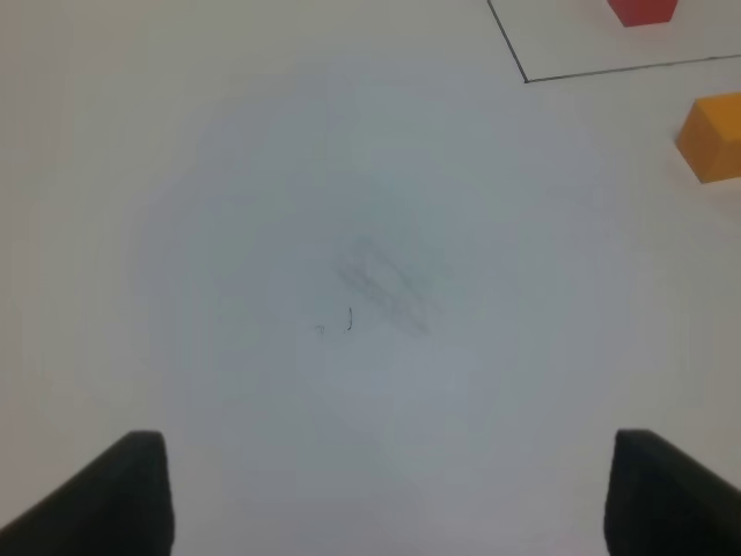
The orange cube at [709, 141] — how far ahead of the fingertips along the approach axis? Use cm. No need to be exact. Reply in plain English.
To be level with the orange cube at [709, 141], the gripper must still advance 35 cm.

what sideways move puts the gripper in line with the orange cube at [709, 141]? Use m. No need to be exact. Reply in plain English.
Laterally, the orange cube at [709, 141] lies away from the gripper tips by 0.21 m right.

